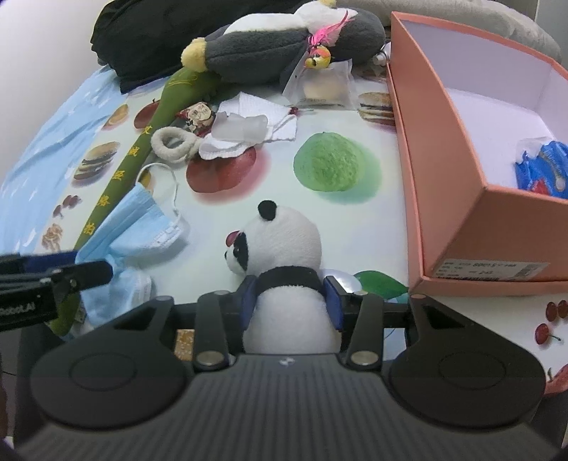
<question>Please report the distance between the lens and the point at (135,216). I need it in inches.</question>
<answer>8.0 in</answer>
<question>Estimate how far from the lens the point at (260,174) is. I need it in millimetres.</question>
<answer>270 mm</answer>
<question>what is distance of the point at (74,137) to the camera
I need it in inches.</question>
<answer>16.2 in</answer>
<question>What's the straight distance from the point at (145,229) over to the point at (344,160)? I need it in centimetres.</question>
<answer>20.6 cm</answer>
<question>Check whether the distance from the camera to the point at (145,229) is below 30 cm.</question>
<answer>Yes</answer>
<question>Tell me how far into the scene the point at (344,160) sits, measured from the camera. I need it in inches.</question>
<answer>10.6 in</answer>
